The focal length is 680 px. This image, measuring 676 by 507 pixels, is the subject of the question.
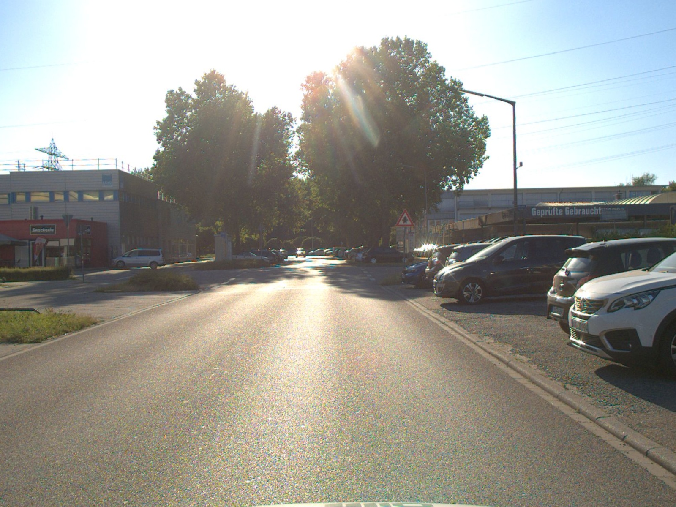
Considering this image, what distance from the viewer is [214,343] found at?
1157 cm

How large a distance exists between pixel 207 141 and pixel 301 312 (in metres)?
55.0

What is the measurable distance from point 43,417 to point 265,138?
66863 millimetres

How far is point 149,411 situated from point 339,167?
54676mm

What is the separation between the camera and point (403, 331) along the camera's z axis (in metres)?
13.1

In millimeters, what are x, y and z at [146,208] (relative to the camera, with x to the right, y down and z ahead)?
(-20635, -4596, 73702)

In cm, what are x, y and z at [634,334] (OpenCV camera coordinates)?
(325, 85, 744)

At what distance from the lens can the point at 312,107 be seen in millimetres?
66479

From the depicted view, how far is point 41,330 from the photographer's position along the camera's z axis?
13.9 metres

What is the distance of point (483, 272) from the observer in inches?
689

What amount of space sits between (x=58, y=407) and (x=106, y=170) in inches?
2363

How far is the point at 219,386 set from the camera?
25.9 feet

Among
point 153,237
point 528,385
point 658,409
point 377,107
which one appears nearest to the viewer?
point 658,409

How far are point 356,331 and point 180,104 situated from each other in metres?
60.6

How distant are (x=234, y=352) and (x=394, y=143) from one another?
53.4m

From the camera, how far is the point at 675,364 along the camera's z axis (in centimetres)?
736

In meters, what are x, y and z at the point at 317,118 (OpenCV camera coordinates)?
(-1.92, -12.07, 64.15)

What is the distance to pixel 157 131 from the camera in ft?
241

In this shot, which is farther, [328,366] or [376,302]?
[376,302]

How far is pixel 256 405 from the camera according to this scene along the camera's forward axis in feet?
22.5

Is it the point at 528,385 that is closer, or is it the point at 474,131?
the point at 528,385

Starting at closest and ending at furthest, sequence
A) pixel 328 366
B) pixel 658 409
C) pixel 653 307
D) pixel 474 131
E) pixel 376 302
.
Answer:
pixel 658 409
pixel 653 307
pixel 328 366
pixel 376 302
pixel 474 131

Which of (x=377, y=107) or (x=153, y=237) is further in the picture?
(x=153, y=237)
